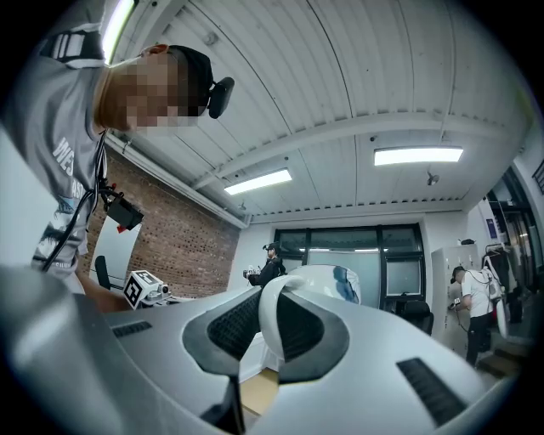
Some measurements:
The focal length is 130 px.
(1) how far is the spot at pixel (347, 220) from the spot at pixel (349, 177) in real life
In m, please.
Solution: 1.10
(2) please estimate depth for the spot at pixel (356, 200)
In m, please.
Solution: 2.34
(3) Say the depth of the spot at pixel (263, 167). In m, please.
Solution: 2.08
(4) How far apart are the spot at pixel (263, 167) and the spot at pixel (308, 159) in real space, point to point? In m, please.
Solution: 0.77
